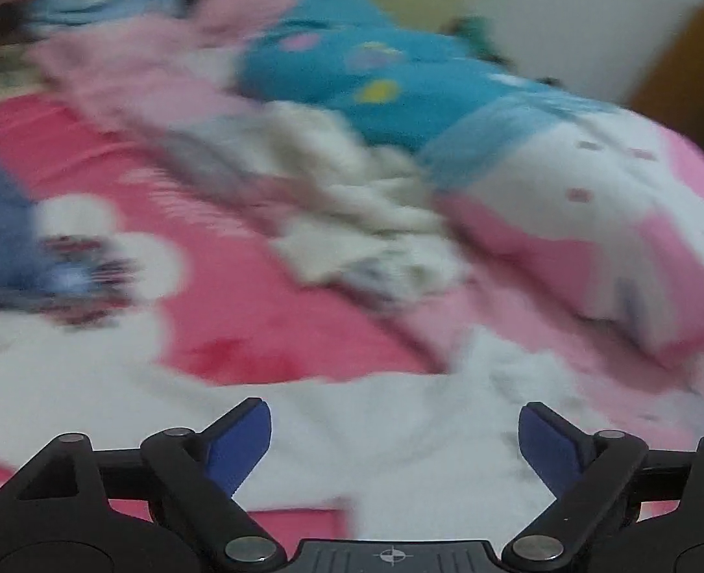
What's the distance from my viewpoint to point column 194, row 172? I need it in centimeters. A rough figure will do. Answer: Around 63 cm
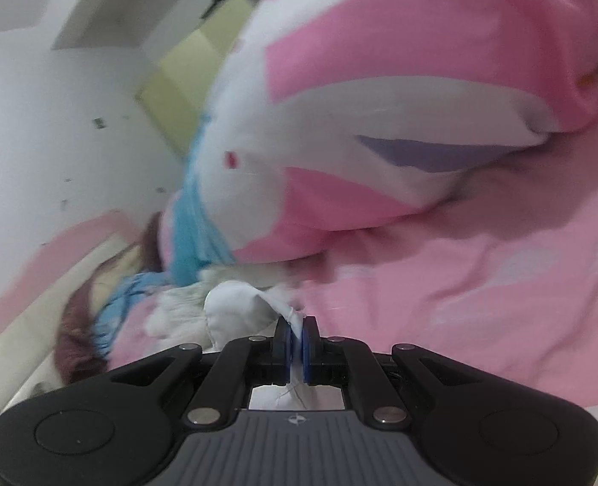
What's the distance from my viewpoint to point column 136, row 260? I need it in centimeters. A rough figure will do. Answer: Around 121 cm
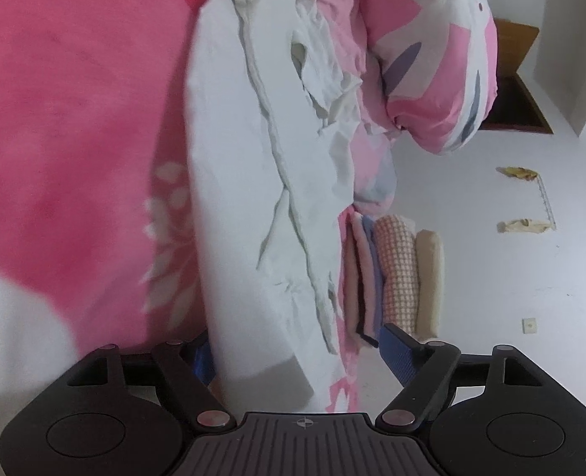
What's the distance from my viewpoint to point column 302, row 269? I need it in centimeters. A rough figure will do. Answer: Around 30 cm
